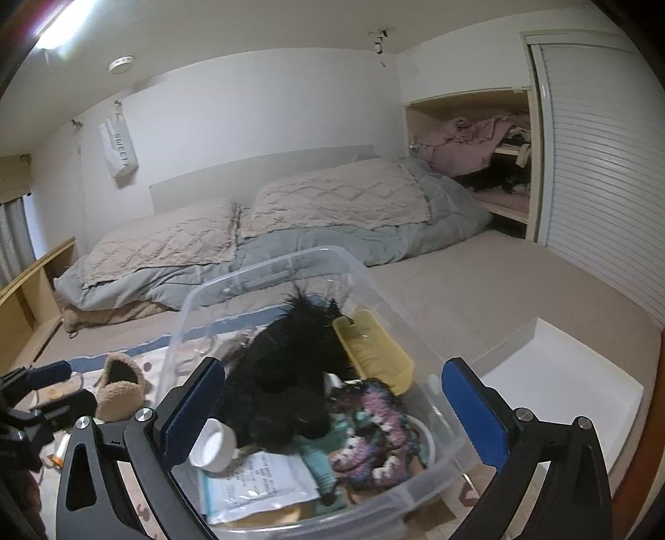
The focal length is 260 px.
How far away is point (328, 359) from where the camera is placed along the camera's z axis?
28.4 centimetres

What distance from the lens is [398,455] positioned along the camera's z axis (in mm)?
164

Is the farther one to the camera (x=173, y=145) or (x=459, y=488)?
(x=173, y=145)

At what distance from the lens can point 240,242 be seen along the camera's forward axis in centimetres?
79.6

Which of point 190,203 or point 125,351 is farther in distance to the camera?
point 190,203

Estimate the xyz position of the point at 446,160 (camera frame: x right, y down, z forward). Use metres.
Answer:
(0.528, -0.600, 1.032)

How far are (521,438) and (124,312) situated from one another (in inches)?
40.06

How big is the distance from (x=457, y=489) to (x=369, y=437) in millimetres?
176

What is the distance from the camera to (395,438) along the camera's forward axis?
7.06 inches

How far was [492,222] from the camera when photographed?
3.160ft

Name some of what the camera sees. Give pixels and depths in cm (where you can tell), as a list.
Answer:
- white jar (214,445): 17.2 cm
- clear plastic bin (266,274)
- white lid (561,391)
- yellow tray (374,349): 27.6 cm
- grey duvet (316,240)
- printed packet (258,478): 15.6 cm

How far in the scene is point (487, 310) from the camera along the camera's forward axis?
20.79 inches

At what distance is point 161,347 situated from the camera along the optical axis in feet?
1.750

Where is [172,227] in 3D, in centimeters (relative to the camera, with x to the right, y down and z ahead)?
(-57.4, -20.9, 75.6)

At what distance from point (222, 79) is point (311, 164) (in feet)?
2.117

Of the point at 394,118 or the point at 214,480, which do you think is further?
the point at 394,118

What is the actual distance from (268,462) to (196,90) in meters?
1.354

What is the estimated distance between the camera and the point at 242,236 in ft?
2.631
